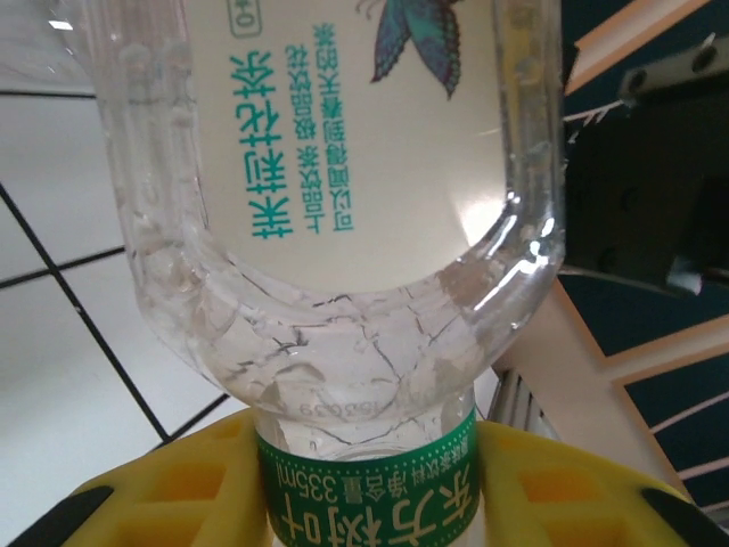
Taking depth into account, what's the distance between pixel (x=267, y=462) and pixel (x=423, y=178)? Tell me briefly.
From pixel (x=267, y=462) to pixel (x=423, y=178) it is 0.052 m.
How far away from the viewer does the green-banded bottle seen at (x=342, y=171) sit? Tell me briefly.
The camera is separated from the green-banded bottle seen at (x=342, y=171) by 0.059 m.
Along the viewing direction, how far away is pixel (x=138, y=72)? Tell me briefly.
Relative to the camera, pixel (x=138, y=72) sits at a depth of 0.063 m.
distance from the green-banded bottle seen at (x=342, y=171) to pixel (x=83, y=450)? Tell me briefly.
Taking depth into account, the green-banded bottle seen at (x=342, y=171) and pixel (x=83, y=450) are 0.198 m apart.
